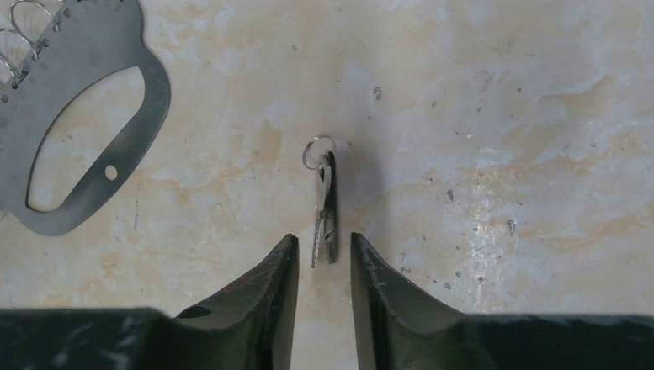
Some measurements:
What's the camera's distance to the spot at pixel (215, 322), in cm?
Estimated at 6.5 centimetres.

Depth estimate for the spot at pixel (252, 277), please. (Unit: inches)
I'd estimate 3.8 inches.

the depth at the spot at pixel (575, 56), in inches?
Around 5.9 inches.

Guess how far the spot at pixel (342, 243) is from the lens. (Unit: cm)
Looks like 17.4 centimetres.

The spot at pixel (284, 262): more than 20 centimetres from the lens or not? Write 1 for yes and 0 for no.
0

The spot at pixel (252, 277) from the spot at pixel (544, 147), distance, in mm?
133 millimetres or so.

